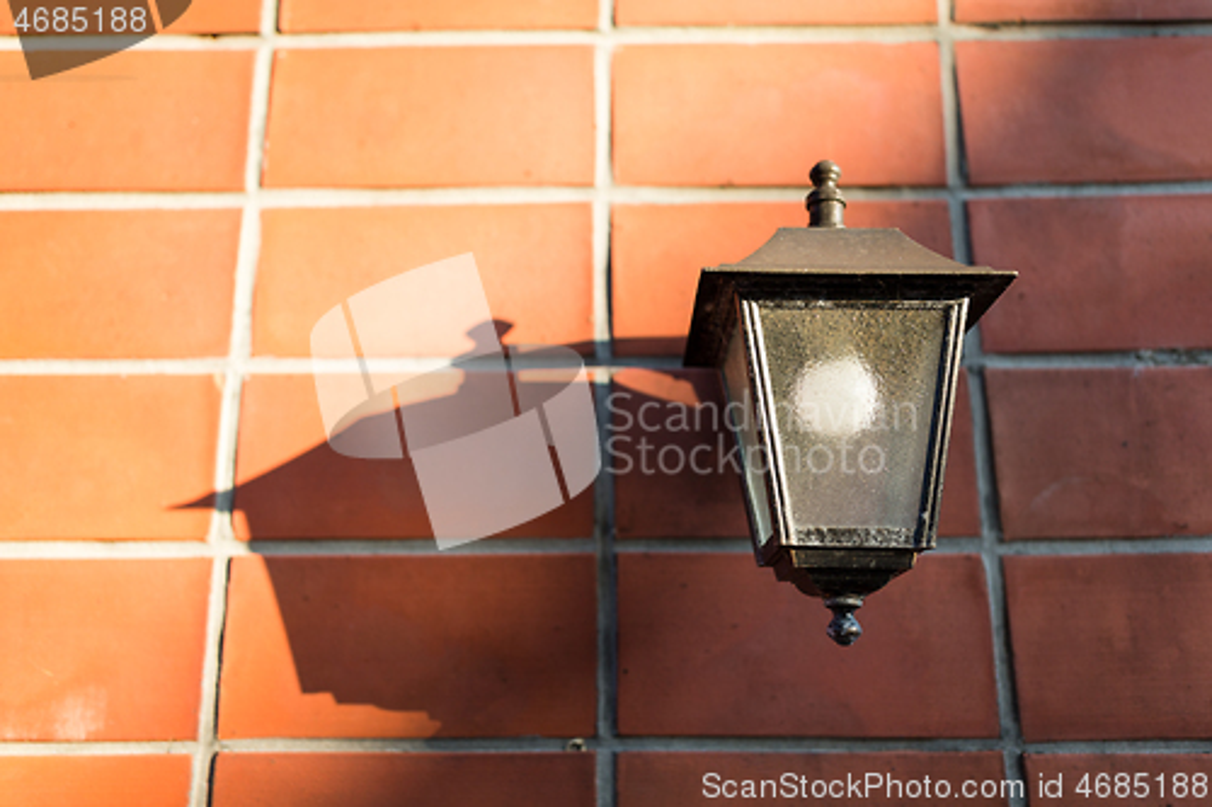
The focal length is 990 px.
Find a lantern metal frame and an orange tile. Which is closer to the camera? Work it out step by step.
Lantern metal frame: pixel (839, 284), depth ≈ 65.9 cm
Orange tile: pixel (403, 781), depth ≈ 82.8 cm
Compare the depths: 65.9 < 82.8
Answer: lantern metal frame
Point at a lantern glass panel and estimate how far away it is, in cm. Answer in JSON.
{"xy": [856, 413], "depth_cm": 64.9}
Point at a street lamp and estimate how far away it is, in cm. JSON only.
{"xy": [842, 393], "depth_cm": 65.2}
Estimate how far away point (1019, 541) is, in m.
0.862
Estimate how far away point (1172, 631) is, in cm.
84.6
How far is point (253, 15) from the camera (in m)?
0.981
